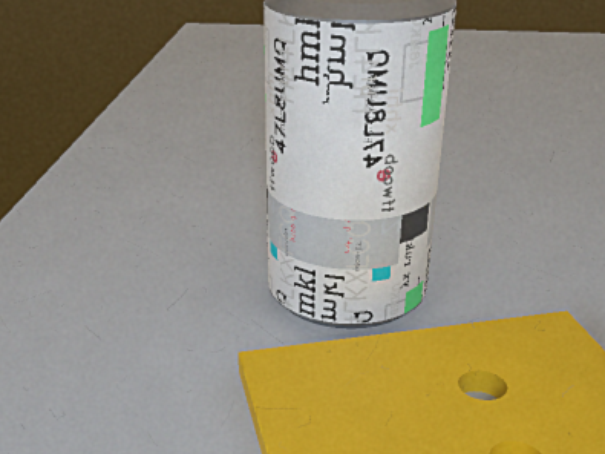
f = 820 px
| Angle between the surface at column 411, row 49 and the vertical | 0° |
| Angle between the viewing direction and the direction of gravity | 63° |
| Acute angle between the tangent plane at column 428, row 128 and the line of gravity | 0° |
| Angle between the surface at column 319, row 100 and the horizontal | 90° |
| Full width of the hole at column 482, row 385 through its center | 0.6 in |
